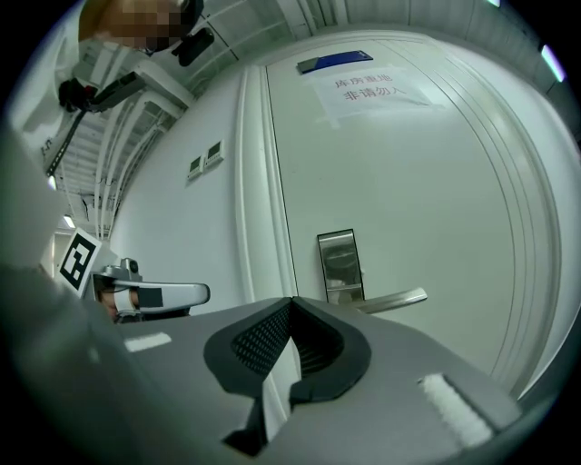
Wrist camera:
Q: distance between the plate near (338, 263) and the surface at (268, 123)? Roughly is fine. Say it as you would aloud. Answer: Four hundred twenty-one millimetres
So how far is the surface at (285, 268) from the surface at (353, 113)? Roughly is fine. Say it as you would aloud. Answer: Four hundred two millimetres
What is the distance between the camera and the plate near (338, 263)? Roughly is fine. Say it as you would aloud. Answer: Two hundred thirty-seven millimetres
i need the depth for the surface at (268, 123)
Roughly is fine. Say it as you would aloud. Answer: Three hundred forty-three millimetres
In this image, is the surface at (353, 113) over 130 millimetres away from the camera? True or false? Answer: True
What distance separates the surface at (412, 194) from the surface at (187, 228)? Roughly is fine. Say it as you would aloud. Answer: Six hundred forty-four millimetres
